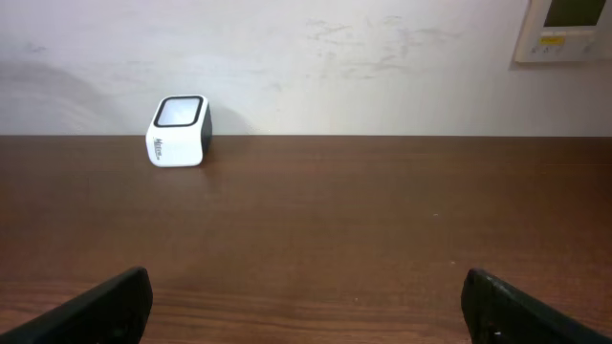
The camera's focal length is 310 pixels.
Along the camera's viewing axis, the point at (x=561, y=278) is 30.2 centimetres out.
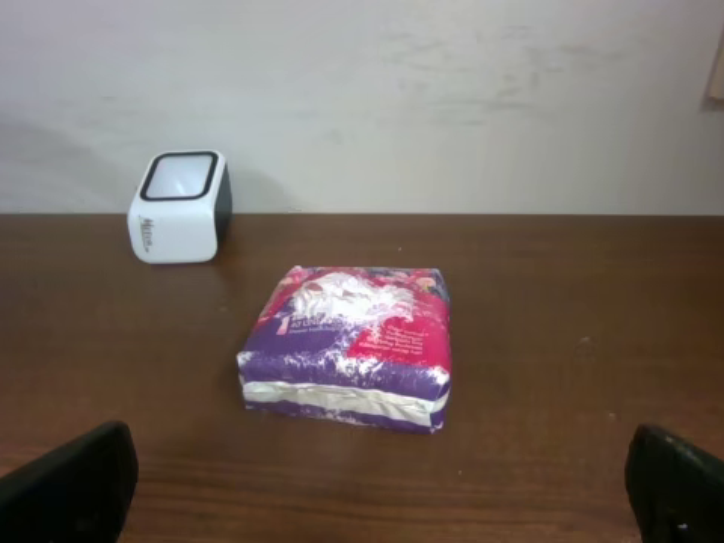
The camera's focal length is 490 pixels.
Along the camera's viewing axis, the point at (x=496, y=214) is 62.0 centimetres out.
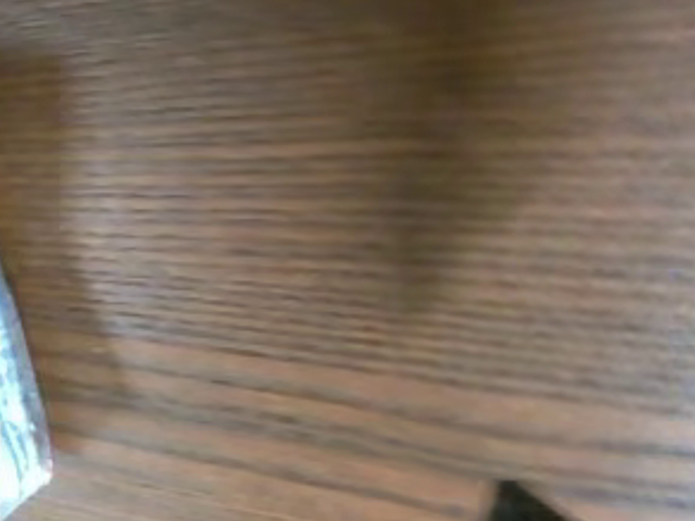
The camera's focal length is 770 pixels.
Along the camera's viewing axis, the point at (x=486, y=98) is 10.2 centimetres out.
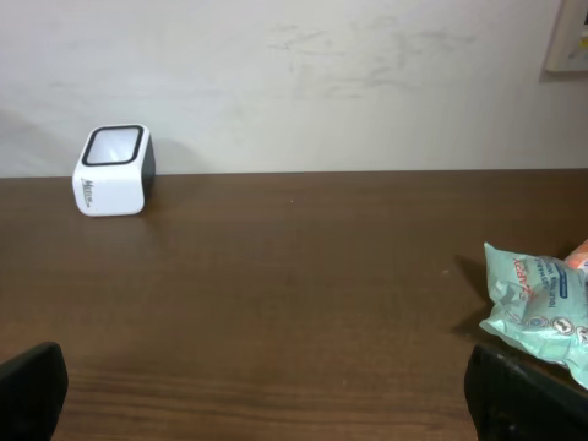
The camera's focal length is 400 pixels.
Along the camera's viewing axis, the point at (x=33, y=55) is 54.5 centimetres out.
